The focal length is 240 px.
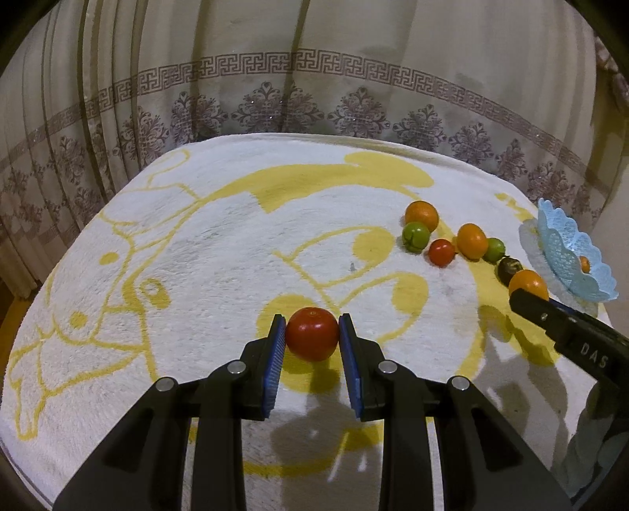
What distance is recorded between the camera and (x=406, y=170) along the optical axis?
369mm

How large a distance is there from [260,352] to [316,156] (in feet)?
1.114

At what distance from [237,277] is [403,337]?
0.134 metres

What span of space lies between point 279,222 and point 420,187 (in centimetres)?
22.8

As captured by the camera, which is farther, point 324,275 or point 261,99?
point 261,99

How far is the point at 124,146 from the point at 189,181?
0.985 ft

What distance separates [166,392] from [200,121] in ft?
1.807

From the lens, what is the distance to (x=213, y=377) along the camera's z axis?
69 millimetres

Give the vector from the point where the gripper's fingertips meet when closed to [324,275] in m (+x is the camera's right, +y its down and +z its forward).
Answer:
(0.010, -0.022, 0.065)

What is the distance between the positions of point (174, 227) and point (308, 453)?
0.226 metres

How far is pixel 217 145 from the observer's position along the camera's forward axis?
0.362 metres

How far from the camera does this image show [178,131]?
428mm

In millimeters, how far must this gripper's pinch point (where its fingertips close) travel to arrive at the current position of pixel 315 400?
49

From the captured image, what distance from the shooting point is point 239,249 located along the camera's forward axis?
0.204 meters

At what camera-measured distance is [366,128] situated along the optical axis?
480 millimetres

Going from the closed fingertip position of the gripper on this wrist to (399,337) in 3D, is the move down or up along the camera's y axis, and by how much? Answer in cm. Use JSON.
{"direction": "down", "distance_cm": 2.2}

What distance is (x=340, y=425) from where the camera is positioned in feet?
0.378

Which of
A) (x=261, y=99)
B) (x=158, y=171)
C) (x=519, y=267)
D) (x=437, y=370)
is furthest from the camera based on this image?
(x=261, y=99)

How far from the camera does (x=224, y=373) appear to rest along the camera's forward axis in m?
0.072

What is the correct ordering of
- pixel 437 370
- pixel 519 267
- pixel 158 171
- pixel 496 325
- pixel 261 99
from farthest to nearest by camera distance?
1. pixel 261 99
2. pixel 158 171
3. pixel 519 267
4. pixel 496 325
5. pixel 437 370

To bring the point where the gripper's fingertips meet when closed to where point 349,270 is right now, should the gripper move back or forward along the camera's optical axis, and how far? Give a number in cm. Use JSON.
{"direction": "forward", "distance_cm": 7.2}

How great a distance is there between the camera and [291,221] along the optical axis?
237 millimetres

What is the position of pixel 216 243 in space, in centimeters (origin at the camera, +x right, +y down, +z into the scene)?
(-8.6, -1.4, 20.5)

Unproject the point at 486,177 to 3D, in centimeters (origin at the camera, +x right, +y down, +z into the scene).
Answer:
(36.0, -16.9, 38.3)

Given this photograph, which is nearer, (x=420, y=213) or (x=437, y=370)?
(x=437, y=370)

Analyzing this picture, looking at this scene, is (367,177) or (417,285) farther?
(367,177)

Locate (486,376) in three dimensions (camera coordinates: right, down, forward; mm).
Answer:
(135, 91, 134)
